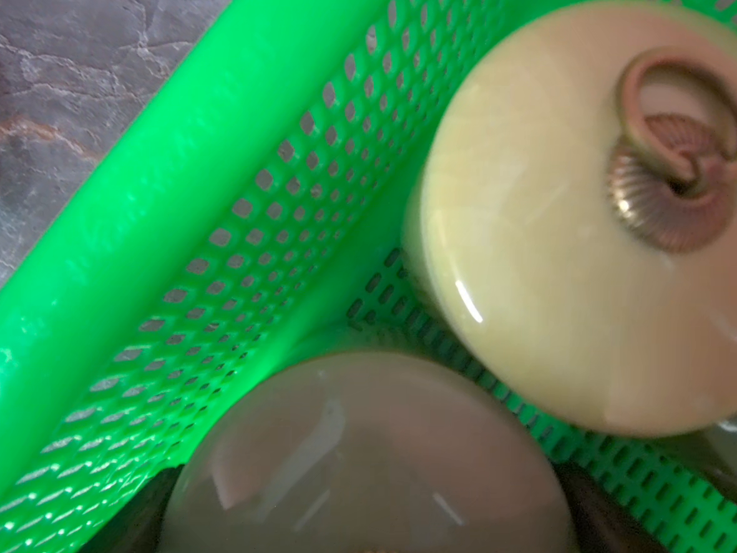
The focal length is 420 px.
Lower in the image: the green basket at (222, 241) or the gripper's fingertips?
the gripper's fingertips
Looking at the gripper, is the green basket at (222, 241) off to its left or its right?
left
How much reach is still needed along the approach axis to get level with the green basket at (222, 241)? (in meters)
approx. 0.025 meters
